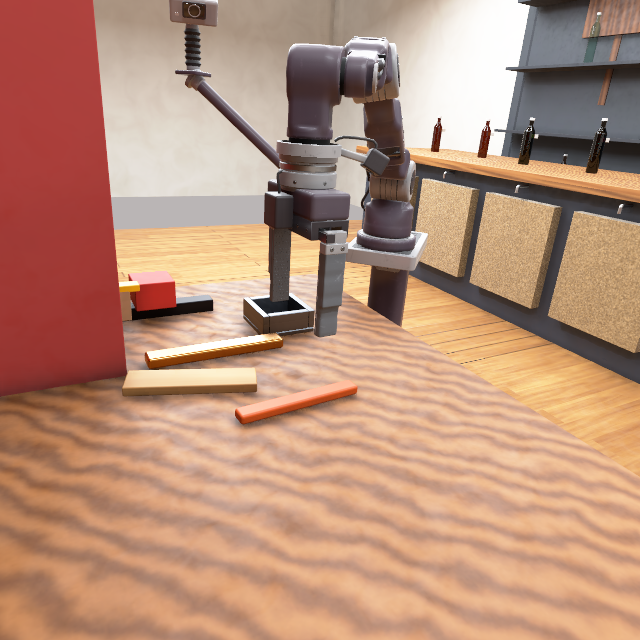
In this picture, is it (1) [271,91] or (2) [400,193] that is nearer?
(2) [400,193]

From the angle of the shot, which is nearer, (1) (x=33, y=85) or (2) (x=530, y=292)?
(1) (x=33, y=85)

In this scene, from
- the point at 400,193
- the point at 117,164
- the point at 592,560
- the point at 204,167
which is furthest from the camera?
the point at 204,167

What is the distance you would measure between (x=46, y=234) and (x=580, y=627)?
0.680 meters

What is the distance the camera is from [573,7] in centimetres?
419.2

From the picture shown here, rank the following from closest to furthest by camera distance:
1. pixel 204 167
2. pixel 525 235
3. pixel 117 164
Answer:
1. pixel 525 235
2. pixel 117 164
3. pixel 204 167

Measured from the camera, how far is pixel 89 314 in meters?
0.672

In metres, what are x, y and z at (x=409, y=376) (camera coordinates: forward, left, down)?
(0.782, -0.139, 0.088)

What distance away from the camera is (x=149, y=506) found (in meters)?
0.496

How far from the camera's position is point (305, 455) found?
58.5 cm

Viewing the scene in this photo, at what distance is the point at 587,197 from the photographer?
112.04 inches

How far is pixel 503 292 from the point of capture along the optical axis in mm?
3377

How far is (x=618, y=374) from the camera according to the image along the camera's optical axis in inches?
110.78

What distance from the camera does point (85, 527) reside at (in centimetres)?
46.6

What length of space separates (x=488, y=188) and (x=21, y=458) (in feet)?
11.294

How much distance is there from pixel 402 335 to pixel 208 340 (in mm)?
350

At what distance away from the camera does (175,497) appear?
50.9 cm

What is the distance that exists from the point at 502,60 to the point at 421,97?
48.30 inches

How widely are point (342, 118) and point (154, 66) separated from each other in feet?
8.880

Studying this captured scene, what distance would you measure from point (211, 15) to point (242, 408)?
2.641 ft

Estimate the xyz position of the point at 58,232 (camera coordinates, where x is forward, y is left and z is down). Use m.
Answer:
(0.619, 0.322, -0.108)

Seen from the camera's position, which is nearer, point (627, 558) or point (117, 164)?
point (627, 558)

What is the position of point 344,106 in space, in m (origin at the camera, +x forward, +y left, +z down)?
(7.483, -0.364, -3.175)
